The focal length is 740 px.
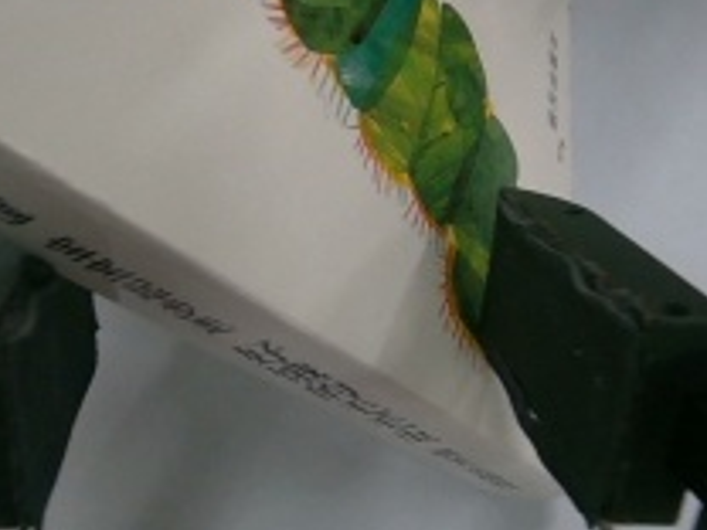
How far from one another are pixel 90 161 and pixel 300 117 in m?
0.028

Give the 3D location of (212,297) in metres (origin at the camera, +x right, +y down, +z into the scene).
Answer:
(-0.015, 0.003, 0.075)

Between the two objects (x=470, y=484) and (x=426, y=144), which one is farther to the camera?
(x=470, y=484)

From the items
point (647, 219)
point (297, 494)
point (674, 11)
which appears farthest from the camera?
point (674, 11)

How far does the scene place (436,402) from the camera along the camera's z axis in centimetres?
9.5

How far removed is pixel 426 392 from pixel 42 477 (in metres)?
0.046

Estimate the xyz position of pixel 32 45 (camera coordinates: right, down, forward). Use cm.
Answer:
(-2.8, -1.9, 6.0)

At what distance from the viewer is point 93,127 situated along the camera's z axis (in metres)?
0.063

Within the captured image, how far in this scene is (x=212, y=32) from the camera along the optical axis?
7.5 cm

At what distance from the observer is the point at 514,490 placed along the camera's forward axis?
138 millimetres

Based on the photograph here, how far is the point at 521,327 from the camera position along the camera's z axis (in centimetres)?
9.5

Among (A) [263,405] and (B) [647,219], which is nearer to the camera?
(A) [263,405]

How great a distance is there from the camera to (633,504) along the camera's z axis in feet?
0.274

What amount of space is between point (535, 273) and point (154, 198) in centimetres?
4.7

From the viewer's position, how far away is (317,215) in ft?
0.272

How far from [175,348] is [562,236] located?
0.076 metres

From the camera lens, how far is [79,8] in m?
0.064

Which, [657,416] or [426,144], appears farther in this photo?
[426,144]

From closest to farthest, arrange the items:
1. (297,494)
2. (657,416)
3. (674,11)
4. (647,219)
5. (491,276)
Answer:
(657,416) → (491,276) → (297,494) → (647,219) → (674,11)

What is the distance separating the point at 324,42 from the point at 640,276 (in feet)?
0.143

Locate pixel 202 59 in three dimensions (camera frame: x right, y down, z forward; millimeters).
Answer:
(-15, -21, 73)

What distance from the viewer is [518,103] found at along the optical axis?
0.450ft

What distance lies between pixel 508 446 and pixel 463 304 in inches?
0.85
